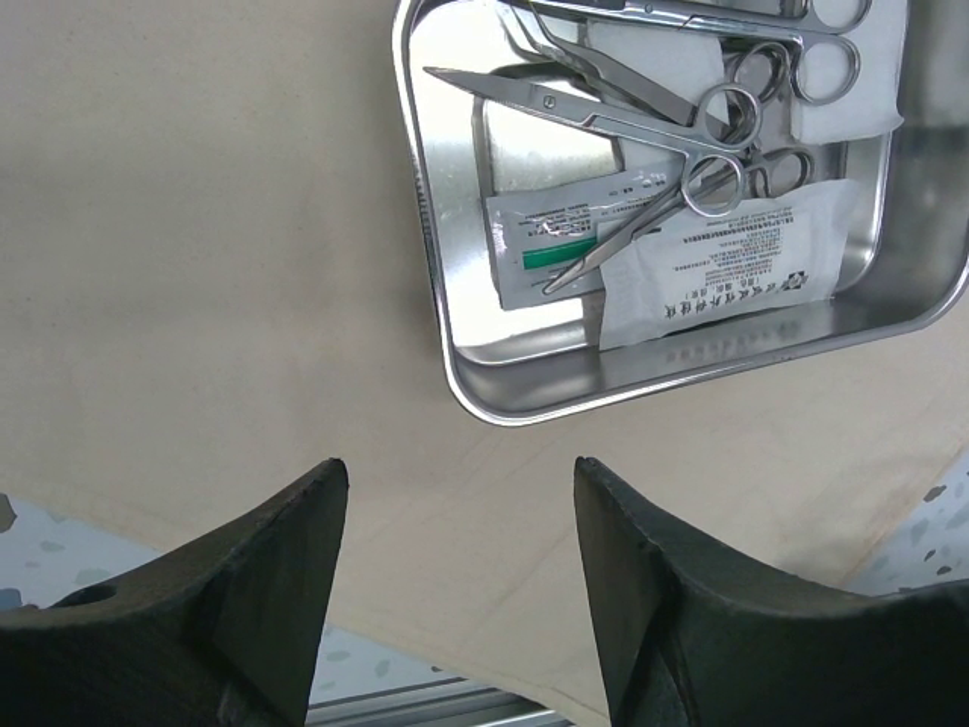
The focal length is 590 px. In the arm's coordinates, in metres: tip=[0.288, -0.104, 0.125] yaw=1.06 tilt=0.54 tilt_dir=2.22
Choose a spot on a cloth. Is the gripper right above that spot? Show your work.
Cloth: at (220, 326)
Spot straight below the gripper: (411, 340)
Gap right in the picture ≈ -0.074 m
Gap up in the picture ≈ 0.011 m
Picture right, in the arm's axes = (cos(yaw), sin(yaw)) = (cos(1.06), sin(1.06)) = (0.489, 0.872)
Picture up, in the arm's axes = (-sin(yaw), cos(yaw)) = (-0.872, 0.489)
Move = gap right * picture right + gap up * picture up = -0.074 * (0.489, 0.872) + 0.011 * (-0.872, 0.489) = (-0.046, -0.059) m
Target = tip + move = (0.288, -0.104) + (-0.046, -0.059) = (0.242, -0.163) m
Length of the move = sqrt((-0.046)^2 + (-0.059)^2) = 0.075 m
Lined up (within 0.02 m)? 0.075 >= 0.02, so no
